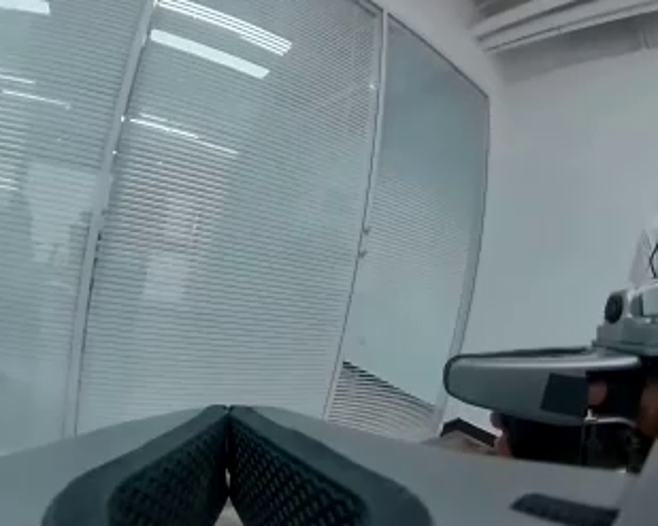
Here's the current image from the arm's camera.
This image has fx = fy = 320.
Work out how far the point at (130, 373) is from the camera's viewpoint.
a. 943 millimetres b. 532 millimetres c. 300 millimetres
a
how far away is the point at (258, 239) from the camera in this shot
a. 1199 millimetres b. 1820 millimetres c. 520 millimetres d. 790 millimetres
a
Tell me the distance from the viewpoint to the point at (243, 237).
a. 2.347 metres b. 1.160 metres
b
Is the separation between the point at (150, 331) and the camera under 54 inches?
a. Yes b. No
a
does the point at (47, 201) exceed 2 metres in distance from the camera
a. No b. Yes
a
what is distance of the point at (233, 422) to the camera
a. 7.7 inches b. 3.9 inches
b
